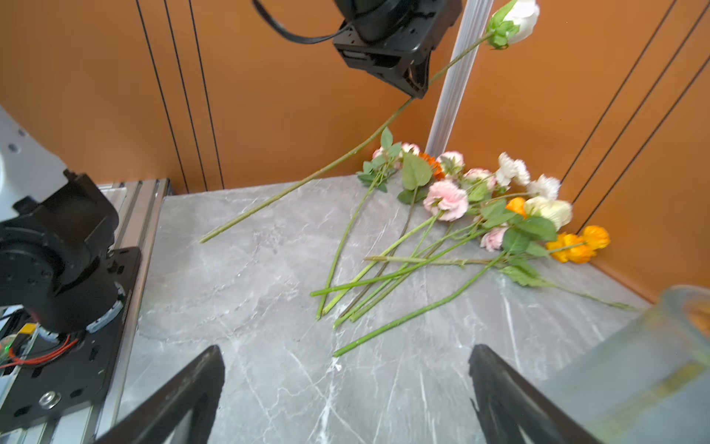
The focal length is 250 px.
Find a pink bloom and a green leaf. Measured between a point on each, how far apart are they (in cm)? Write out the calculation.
Pink bloom: pixel (447, 199), depth ≈ 46.2 cm
Green leaf: pixel (543, 230), depth ≈ 43.0 cm
Gap across the image ≈ 16.2 cm
Depth gap = 46.2 - 43.0 = 3.2 cm
Distance = sqrt(gap across the image^2 + depth gap^2) = sqrt(16.2^2 + 3.2^2) = 16.5 cm
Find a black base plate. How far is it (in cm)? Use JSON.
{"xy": [77, 375], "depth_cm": 23.3}
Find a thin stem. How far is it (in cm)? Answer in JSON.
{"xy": [447, 299], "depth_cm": 35.7}
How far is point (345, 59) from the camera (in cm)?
25.3
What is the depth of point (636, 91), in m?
0.413
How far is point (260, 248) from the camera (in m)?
0.403
